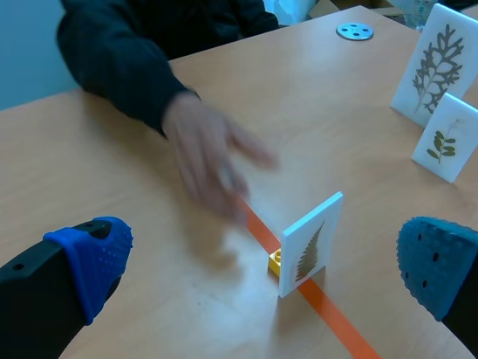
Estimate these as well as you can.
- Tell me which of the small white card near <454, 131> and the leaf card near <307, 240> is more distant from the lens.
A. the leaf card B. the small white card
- B. the small white card
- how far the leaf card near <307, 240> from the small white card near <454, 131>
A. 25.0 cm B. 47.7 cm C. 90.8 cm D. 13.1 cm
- A. 25.0 cm
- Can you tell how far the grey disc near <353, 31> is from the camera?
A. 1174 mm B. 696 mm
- B. 696 mm
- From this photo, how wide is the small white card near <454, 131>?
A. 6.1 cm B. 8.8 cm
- A. 6.1 cm
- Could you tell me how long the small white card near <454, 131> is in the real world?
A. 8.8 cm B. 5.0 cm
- A. 8.8 cm
